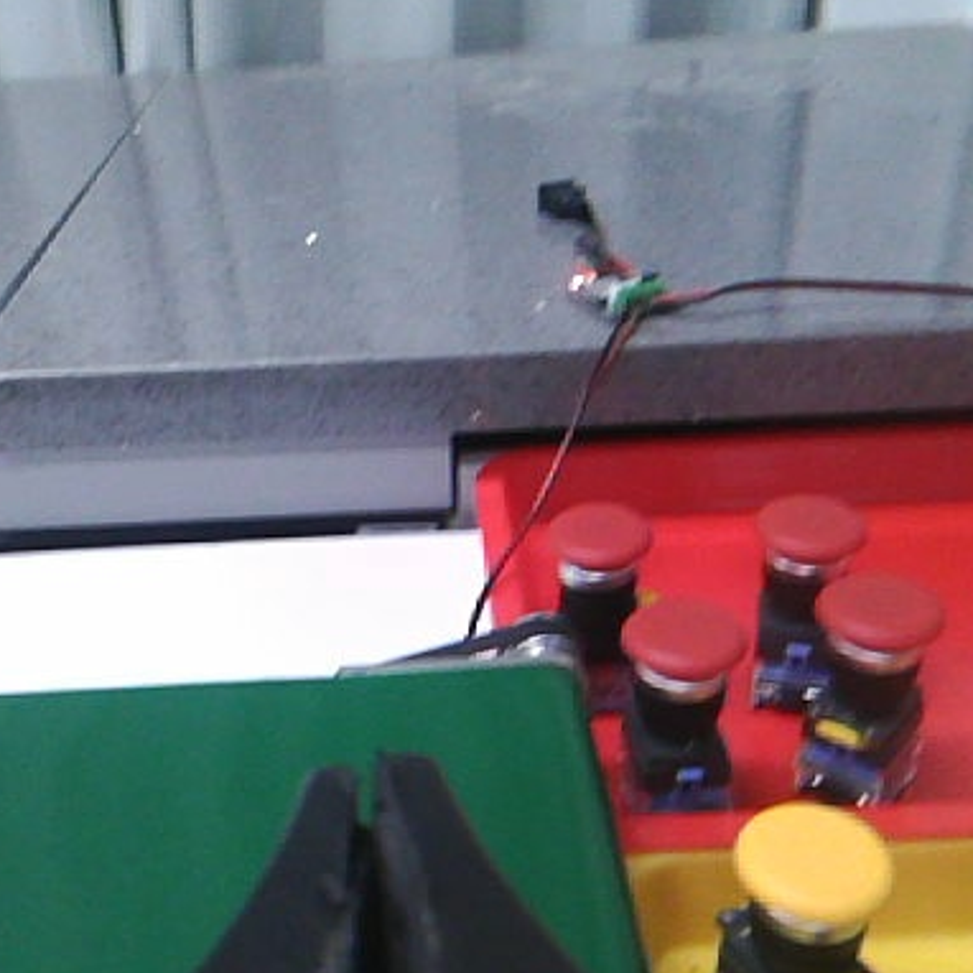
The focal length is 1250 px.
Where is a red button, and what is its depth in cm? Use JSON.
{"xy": [686, 638], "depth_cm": 39.3}
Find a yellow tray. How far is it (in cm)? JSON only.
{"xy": [936, 936], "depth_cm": 38.5}
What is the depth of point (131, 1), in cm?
107.3
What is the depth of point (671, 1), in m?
1.12
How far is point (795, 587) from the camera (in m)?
0.45
